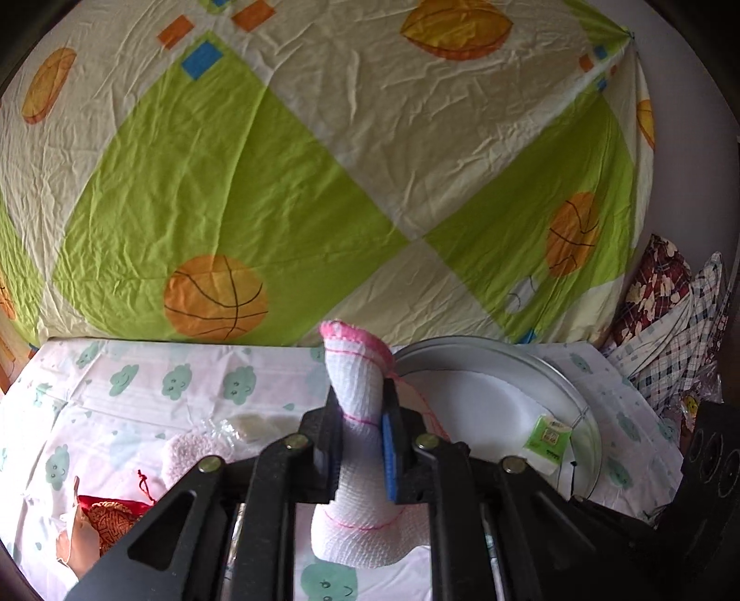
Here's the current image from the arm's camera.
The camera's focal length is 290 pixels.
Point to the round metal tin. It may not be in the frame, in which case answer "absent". (588, 416)
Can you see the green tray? No
